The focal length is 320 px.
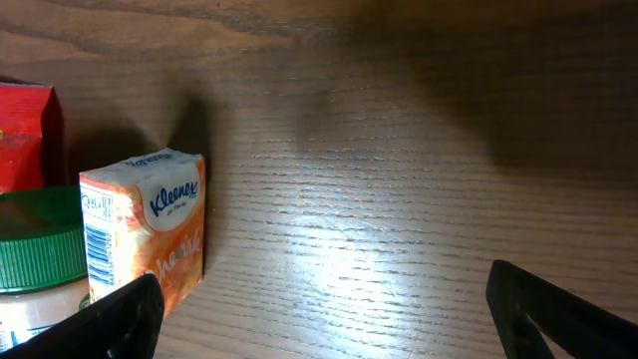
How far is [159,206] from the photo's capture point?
0.13 meters

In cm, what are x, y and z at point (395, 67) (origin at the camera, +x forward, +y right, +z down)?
(12.9, 3.2, -4.4)

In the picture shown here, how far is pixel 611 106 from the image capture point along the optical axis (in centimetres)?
11.4

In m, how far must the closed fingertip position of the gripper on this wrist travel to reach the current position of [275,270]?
0.08

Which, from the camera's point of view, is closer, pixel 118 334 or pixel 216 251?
pixel 118 334

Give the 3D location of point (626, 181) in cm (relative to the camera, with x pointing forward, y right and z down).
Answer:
(11.9, 11.5, 0.1)

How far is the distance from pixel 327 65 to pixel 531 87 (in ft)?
0.26

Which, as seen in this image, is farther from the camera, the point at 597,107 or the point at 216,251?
the point at 216,251

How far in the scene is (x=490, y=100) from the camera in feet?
0.41

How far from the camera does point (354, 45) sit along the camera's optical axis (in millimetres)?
131

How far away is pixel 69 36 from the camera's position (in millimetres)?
163

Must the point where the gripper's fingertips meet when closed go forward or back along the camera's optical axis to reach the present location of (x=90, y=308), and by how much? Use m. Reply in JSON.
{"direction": "back", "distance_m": 0.022}

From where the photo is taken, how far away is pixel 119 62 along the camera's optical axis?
16.0 centimetres

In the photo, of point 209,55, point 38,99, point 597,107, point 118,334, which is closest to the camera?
point 118,334

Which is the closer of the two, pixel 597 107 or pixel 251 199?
pixel 597 107

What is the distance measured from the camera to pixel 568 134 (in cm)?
12.0

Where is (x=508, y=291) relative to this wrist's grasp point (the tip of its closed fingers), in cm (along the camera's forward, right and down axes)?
(-1.0, 5.1, -0.5)

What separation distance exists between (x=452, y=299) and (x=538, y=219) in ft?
0.17

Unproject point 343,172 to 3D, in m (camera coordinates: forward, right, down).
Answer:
(0.145, 0.012, -0.003)

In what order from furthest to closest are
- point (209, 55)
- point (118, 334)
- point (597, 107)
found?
1. point (209, 55)
2. point (597, 107)
3. point (118, 334)

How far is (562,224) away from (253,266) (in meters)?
0.14

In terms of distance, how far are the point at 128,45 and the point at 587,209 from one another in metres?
0.21

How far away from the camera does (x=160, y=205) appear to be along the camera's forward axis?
131 millimetres

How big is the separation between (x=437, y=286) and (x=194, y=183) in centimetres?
12.2

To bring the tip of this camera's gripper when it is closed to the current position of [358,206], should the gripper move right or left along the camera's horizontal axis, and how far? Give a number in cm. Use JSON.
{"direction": "right", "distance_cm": 1.9}

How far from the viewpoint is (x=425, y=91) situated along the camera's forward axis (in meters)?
0.13

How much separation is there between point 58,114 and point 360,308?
0.19m
